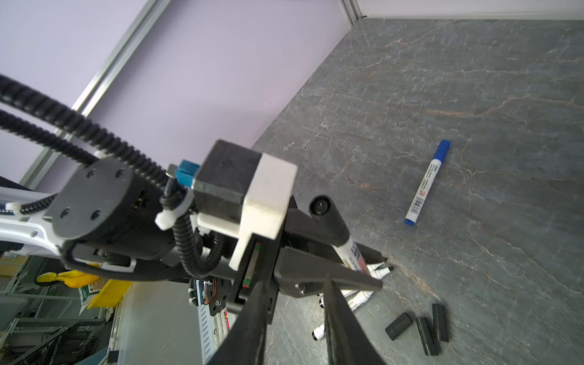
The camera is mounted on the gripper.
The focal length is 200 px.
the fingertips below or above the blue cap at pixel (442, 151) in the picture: below
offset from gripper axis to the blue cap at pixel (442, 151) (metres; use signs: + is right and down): 0.230, 0.023
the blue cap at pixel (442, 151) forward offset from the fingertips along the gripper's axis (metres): 0.234
